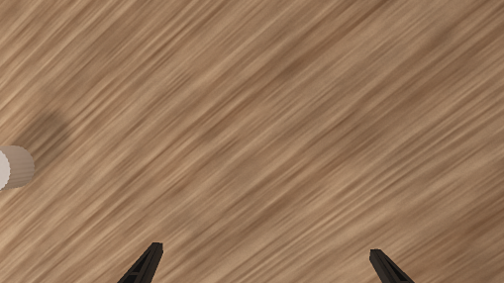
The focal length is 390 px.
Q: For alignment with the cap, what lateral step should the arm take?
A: 186 mm to the left or so.
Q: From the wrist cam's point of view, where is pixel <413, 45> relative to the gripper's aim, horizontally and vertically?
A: The offset is 96 mm to the right and 89 mm up.
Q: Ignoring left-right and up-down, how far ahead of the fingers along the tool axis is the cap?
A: I'd say 108 mm.
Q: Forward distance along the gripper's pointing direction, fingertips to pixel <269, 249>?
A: About 88 mm, forward only.
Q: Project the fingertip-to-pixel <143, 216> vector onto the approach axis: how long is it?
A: 108 mm more.
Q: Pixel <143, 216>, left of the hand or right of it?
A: It's left for pixel <143, 216>.
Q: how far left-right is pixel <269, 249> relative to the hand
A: 7 mm to the right, approximately.
